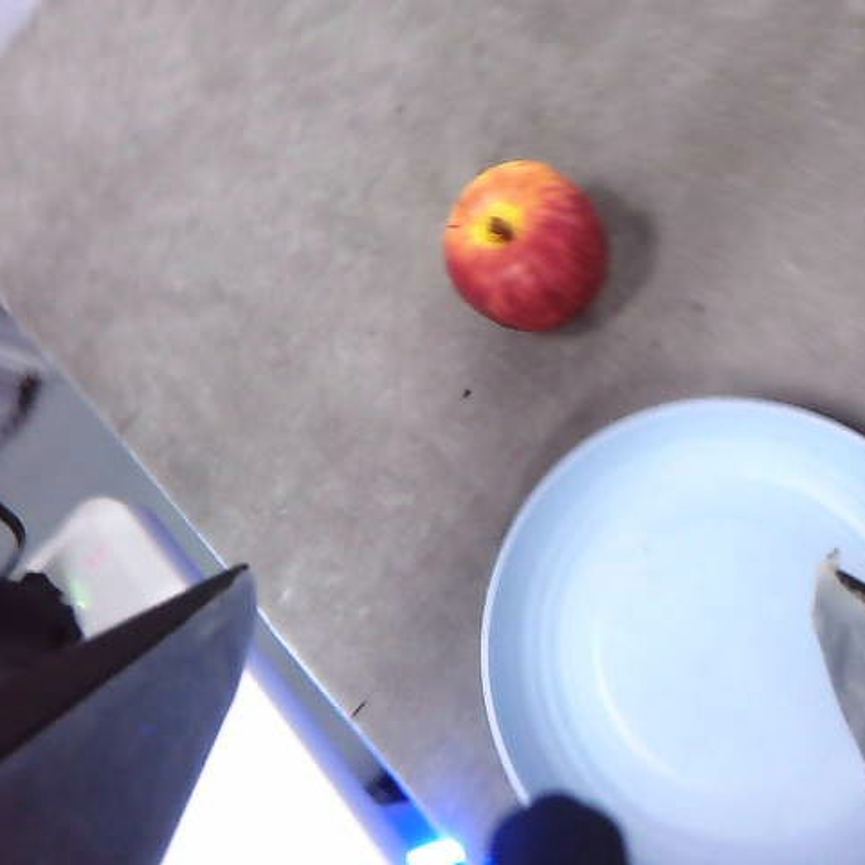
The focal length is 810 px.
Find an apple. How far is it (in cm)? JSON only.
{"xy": [527, 244], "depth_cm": 34.5}
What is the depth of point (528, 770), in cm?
32.8
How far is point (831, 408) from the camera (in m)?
0.350
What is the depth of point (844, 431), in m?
0.325
